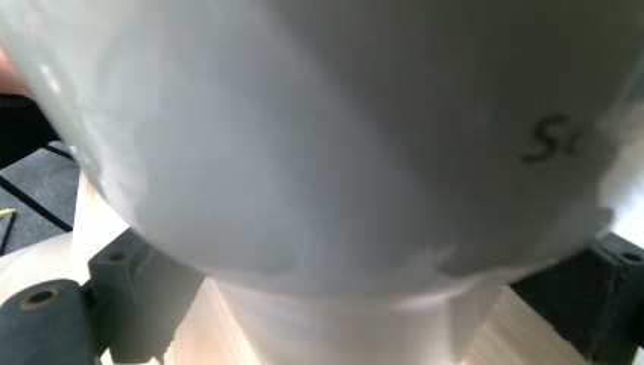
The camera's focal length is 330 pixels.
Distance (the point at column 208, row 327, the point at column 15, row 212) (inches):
62
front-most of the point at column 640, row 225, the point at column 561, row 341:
point at column 561, row 341
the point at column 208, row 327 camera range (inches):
7
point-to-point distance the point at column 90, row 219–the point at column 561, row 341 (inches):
13
